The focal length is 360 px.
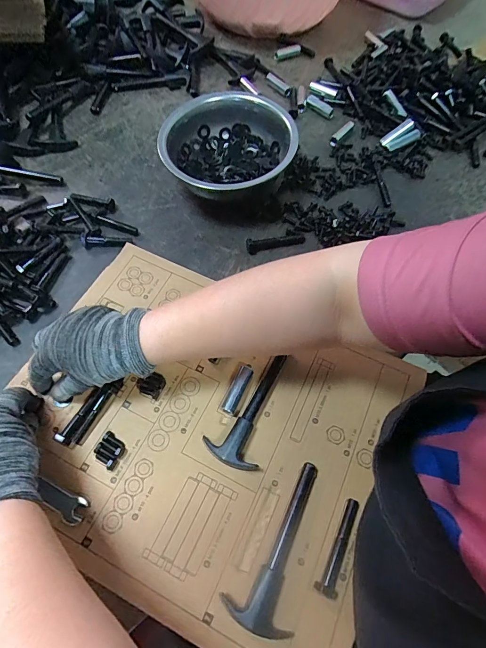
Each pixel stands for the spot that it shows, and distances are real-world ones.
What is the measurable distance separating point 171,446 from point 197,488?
0.045 m

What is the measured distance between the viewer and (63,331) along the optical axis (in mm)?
312

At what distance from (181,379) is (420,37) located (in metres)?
0.835

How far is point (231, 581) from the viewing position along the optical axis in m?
0.295

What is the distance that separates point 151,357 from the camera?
0.314 m

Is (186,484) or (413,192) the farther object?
(413,192)

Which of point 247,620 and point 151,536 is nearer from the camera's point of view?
point 247,620

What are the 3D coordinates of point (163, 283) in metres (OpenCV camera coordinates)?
(-0.094, -0.048, 0.427)

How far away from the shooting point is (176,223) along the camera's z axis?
1.589ft

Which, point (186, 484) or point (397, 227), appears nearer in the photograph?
point (186, 484)

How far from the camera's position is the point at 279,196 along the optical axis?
49.6cm

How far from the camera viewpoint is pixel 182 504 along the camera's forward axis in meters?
0.320

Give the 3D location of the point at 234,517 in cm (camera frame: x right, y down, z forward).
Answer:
(-0.8, 17.0, 31.7)

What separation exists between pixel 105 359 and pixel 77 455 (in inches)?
4.05

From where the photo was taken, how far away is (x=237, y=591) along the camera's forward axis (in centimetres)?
29.1

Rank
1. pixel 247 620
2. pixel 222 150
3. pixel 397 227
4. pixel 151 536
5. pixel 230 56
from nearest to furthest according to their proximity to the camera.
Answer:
pixel 247 620 → pixel 151 536 → pixel 397 227 → pixel 222 150 → pixel 230 56

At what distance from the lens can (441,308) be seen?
223mm

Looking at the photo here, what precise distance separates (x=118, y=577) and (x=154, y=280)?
29.1cm

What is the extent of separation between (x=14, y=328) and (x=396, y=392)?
41.5 cm

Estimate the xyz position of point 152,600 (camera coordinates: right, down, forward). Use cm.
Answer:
(-7.2, 21.9, 28.6)

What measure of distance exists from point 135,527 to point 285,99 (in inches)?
25.41

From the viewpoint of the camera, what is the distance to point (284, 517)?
316mm

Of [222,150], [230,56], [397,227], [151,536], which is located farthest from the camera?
[230,56]
